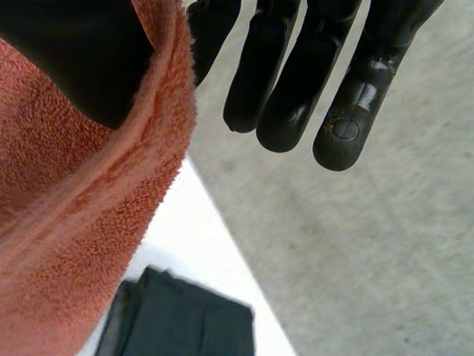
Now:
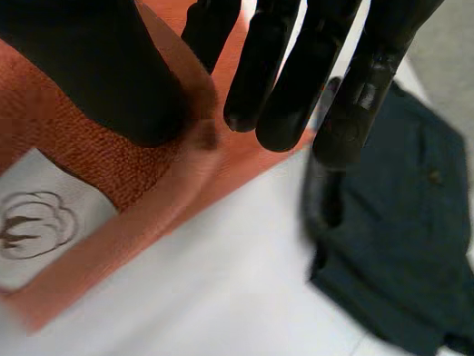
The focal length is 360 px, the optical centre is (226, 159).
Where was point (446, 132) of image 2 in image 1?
[229, 311]
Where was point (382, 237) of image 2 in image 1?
out of view
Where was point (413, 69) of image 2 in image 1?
[228, 230]
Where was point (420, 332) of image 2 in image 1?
out of view
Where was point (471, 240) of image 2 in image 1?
out of view
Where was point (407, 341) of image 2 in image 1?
out of view
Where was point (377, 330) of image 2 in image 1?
out of view
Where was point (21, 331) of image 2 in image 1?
out of view
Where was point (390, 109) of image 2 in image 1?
[167, 310]
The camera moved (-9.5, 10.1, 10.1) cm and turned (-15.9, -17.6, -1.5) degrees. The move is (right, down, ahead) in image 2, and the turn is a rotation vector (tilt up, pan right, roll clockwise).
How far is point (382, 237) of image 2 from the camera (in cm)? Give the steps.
Match in image 1: out of view, so can't triangulate
Estimated depth ≈ 28.7 cm
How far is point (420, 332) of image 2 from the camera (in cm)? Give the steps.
Match in image 1: out of view, so can't triangulate
Estimated depth ≈ 30.0 cm
